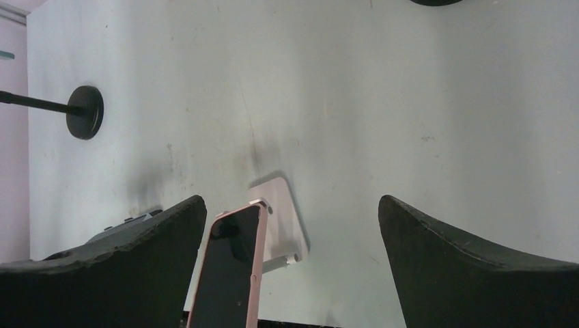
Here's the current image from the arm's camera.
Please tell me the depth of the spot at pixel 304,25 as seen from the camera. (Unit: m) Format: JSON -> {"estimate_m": 0.386}
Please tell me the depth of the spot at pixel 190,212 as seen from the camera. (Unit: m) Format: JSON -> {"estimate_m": 0.127}
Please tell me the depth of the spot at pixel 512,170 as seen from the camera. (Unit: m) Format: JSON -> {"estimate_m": 0.279}
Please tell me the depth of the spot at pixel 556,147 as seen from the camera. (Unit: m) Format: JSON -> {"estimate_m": 0.265}
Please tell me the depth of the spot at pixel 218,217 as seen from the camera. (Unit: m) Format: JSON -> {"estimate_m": 0.336}
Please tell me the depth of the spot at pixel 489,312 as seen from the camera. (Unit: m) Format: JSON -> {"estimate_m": 0.065}
